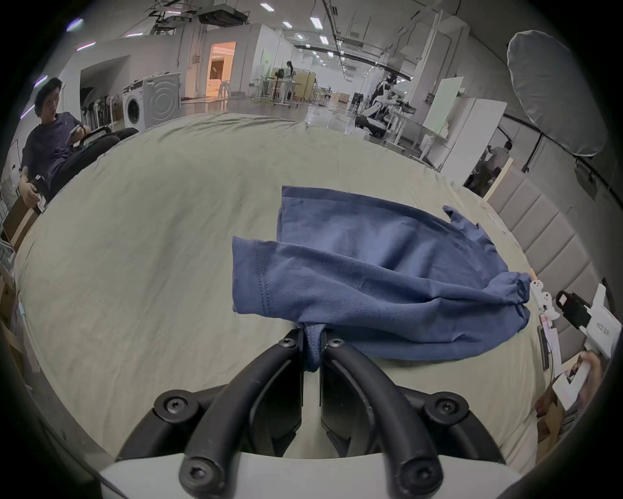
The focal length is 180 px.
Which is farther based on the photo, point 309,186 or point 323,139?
point 323,139

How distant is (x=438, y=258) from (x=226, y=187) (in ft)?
1.30

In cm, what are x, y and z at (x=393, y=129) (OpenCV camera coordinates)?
(195.5, -288.7, 351.9)

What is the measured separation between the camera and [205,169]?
0.32 m

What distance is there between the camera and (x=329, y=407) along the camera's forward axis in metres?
0.07

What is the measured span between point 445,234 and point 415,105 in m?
5.68

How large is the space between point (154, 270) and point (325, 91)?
7.17 m

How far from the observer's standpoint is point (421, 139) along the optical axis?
387.6 centimetres

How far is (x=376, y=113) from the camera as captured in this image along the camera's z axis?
3.11 meters

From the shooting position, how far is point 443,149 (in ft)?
8.73

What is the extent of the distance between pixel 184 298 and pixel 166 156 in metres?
0.42

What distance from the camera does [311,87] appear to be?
15.554ft

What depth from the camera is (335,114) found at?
4.32m

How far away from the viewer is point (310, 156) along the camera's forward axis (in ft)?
1.51

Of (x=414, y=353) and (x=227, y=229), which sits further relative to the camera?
(x=227, y=229)

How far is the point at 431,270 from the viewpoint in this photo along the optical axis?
10.19 inches

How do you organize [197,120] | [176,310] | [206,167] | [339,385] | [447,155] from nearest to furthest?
[339,385] < [176,310] < [206,167] < [197,120] < [447,155]

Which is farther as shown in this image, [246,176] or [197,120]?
[197,120]

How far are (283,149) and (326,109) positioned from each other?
589.5 centimetres

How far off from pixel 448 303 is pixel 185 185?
17.33 inches

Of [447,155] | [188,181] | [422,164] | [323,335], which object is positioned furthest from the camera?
[447,155]

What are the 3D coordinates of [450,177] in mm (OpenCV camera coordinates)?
(2322, -1224, 2378)

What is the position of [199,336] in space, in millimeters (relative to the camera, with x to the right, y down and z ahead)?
(-105, 80, 140)
